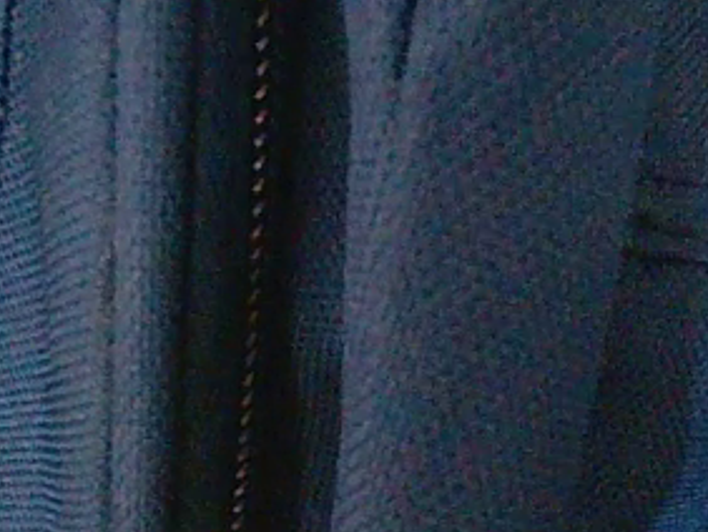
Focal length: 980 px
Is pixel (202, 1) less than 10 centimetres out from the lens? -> Yes.
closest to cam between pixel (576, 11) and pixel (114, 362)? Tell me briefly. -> I'd say pixel (576, 11).
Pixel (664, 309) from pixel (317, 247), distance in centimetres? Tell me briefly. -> ~3.1 centimetres
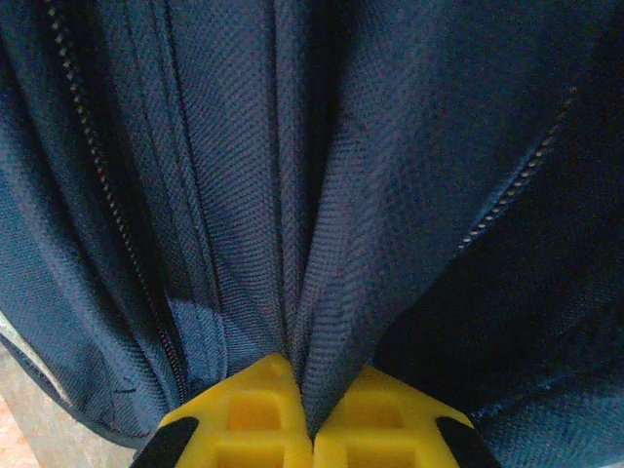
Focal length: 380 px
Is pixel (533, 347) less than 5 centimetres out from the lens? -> No.
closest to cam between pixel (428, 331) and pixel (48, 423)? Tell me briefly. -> I'd say pixel (428, 331).
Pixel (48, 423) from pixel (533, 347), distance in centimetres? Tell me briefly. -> ~63.5 centimetres
